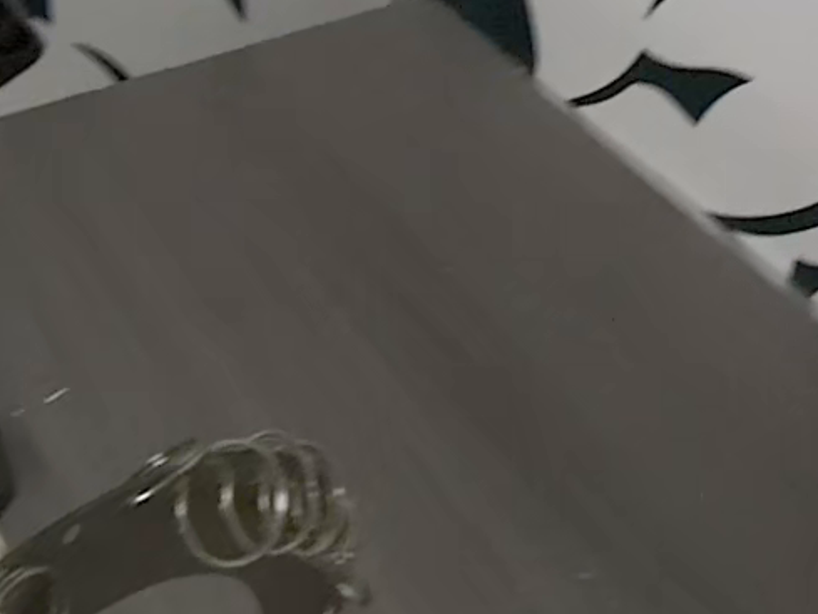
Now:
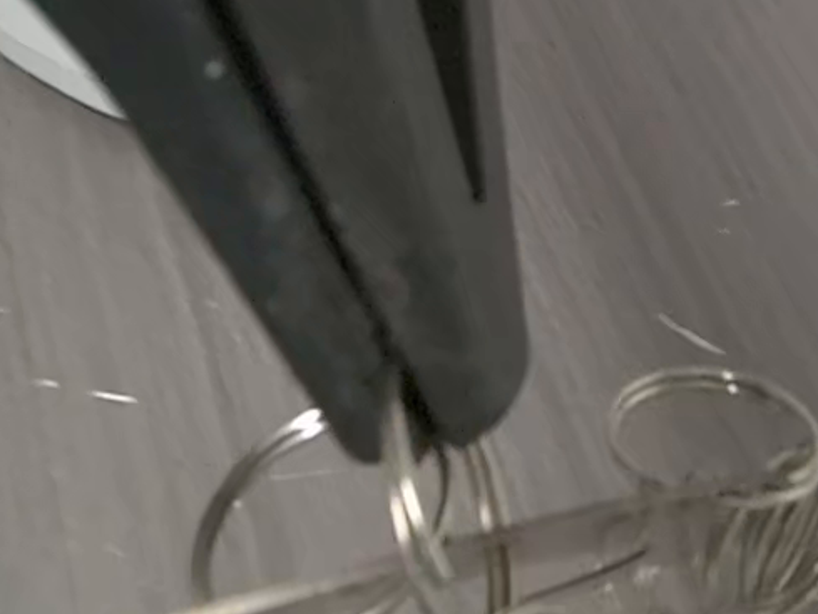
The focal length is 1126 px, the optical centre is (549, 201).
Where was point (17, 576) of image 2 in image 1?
out of view
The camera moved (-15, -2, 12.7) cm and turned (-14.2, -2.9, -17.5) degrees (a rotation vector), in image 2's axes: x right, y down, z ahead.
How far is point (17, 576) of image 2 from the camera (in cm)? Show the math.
Match in image 1: out of view, so can't triangulate
Depth ≈ 27.0 cm
